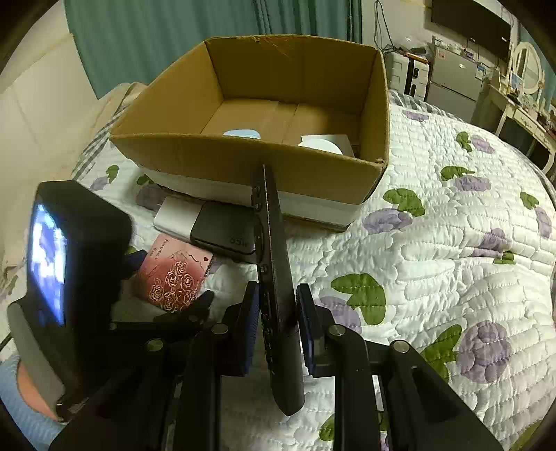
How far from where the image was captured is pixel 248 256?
175 millimetres

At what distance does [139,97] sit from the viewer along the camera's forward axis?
0.472ft

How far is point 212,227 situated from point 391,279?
151 mm

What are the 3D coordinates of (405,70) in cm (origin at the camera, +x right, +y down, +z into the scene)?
(82.3, -104.6, 89.7)

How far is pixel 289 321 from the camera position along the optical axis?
10.3 cm

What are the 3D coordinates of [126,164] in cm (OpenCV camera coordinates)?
(-23.6, -10.6, 26.1)

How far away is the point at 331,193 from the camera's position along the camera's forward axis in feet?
0.424

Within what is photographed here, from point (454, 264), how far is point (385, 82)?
0.157 meters

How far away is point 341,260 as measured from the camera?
0.566ft

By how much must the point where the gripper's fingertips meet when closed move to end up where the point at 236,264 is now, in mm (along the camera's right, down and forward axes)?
(-39, -7, 61)

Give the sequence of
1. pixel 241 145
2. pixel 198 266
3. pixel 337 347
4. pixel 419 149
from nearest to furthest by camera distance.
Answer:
pixel 337 347 → pixel 241 145 → pixel 198 266 → pixel 419 149

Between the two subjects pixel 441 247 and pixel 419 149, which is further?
pixel 419 149

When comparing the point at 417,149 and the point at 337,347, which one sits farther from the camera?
the point at 417,149

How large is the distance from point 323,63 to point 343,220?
0.190 meters

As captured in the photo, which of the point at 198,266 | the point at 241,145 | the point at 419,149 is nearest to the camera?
the point at 241,145

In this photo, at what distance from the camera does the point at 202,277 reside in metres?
0.182

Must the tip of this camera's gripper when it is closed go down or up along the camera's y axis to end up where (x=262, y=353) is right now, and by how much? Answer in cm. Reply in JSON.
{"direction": "down", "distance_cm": 5.2}

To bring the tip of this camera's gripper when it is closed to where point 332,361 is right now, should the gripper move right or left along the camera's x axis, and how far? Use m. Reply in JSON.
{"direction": "right", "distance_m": 0.019}

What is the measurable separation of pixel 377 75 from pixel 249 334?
9.18 inches

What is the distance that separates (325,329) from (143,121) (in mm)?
229

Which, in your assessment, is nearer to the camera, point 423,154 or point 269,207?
point 269,207

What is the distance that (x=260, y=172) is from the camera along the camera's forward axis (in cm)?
12.0

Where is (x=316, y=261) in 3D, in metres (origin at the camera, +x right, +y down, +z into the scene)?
(0.034, 0.025, 0.183)

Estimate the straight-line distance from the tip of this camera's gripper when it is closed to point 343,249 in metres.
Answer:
0.080

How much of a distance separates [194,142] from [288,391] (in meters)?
0.154

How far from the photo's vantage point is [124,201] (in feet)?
0.744

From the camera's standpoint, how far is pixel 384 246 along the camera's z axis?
0.153 meters
